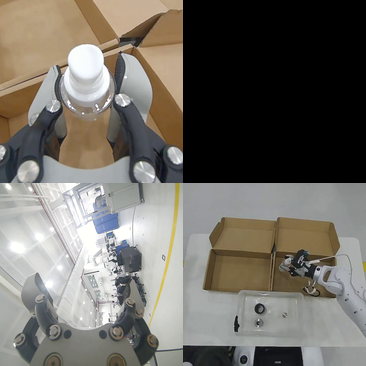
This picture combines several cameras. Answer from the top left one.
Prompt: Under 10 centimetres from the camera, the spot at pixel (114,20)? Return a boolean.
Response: False

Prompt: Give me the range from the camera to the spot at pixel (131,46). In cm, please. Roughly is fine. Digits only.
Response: 20

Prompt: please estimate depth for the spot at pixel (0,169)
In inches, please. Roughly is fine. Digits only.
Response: 3

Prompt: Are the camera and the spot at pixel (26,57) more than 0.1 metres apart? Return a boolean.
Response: True

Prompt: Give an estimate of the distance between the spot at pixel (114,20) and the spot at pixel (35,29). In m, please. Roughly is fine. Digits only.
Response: 0.18

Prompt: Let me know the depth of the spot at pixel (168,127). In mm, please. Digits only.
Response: 200

